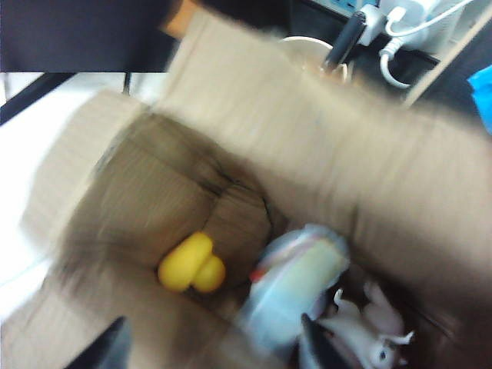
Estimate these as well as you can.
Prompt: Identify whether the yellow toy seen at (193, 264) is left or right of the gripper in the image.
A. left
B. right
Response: A

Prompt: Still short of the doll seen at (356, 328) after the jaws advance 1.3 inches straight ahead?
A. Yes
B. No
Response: A

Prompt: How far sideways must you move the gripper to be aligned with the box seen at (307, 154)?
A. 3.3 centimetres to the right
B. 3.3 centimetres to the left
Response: A

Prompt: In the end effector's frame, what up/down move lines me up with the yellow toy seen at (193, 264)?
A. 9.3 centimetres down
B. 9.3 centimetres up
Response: A

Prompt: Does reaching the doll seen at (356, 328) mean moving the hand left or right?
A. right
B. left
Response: A

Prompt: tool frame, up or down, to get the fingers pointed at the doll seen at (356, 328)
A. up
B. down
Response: B

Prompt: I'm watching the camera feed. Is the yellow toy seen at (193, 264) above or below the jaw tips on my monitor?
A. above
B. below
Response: A

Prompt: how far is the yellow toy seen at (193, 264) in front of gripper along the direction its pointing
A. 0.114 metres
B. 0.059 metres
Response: A

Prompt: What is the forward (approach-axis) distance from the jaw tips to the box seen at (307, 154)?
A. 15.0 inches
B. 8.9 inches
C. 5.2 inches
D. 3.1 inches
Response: D

